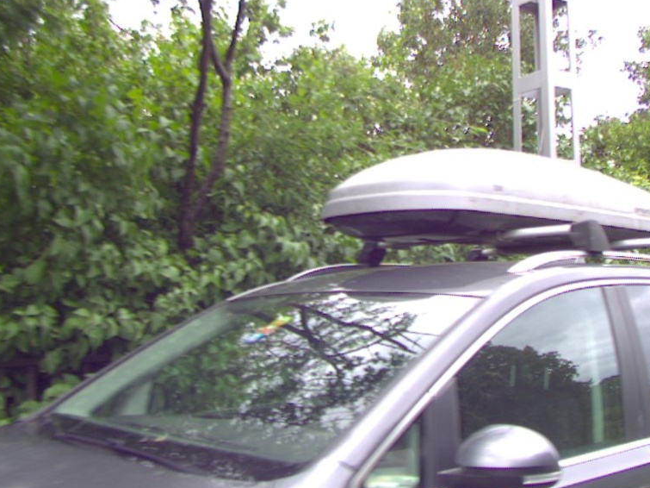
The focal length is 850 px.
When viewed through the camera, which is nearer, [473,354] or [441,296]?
[473,354]

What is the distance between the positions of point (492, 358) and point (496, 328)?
4.7 inches

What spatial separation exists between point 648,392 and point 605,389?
0.16 meters

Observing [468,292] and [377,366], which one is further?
[468,292]

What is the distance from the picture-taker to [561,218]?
11.5ft

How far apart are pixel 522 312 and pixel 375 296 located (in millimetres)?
574

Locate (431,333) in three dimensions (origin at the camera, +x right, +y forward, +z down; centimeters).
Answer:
(29, 235, 24)

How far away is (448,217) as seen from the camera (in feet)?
10.7

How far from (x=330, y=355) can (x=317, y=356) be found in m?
0.08

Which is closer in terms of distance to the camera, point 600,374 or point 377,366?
point 377,366

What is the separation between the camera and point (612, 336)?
2.90 m

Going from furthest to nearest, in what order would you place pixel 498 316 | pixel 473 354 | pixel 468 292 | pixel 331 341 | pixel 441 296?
pixel 331 341 → pixel 441 296 → pixel 468 292 → pixel 498 316 → pixel 473 354

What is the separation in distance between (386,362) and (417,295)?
55 centimetres

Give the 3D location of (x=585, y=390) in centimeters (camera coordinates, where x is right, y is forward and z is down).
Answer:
(87, 285, 47)

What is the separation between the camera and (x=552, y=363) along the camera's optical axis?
2.70m

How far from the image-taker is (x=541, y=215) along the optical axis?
3.47 m

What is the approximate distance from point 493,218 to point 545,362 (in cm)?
77

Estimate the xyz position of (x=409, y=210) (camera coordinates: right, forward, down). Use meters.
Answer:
(0.31, 3.18, -0.11)

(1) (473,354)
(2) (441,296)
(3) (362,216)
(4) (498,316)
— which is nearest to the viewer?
(1) (473,354)

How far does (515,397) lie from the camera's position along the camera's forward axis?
4.24 m

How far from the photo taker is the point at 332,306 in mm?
2847

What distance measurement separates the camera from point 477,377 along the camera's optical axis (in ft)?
9.27

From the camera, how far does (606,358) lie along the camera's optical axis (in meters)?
2.81
